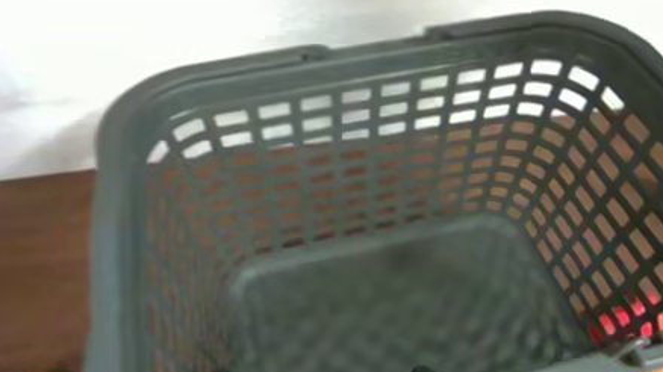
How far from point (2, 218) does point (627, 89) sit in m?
0.727

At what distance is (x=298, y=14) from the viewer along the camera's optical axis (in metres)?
0.581

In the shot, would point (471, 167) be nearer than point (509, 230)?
Yes

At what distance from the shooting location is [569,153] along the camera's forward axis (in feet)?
1.584

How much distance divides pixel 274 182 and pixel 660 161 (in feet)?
1.089

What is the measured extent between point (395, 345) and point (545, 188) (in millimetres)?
231

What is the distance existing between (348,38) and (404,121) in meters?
0.199

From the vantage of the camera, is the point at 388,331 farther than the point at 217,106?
Yes

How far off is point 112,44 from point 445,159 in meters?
0.395

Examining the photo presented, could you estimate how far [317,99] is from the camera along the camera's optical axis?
0.418 metres

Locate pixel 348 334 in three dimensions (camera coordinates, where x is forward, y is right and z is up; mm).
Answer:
(506, 18, -156)

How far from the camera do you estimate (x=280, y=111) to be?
1.404 ft

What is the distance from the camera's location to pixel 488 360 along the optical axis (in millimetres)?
485

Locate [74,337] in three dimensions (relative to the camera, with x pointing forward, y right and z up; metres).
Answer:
(0.535, -0.284, -0.169)

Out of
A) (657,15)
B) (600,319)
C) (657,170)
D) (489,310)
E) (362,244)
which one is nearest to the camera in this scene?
(657,170)

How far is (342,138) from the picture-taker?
460mm

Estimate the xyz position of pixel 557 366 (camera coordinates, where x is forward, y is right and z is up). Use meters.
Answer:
(0.235, 0.112, -0.090)

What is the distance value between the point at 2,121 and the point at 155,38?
9.18 inches

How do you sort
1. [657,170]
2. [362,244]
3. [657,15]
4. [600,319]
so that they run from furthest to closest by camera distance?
1. [657,15]
2. [362,244]
3. [600,319]
4. [657,170]

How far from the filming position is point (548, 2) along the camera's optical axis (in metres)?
0.618

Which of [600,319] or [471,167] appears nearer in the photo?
[600,319]

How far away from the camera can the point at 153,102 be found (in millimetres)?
371

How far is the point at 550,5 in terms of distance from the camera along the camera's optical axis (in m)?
0.622
